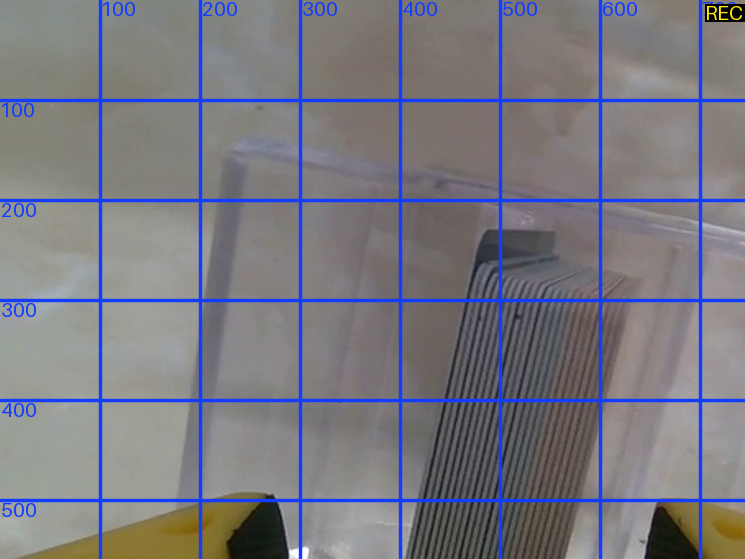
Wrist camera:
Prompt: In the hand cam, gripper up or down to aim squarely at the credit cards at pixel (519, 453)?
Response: Up

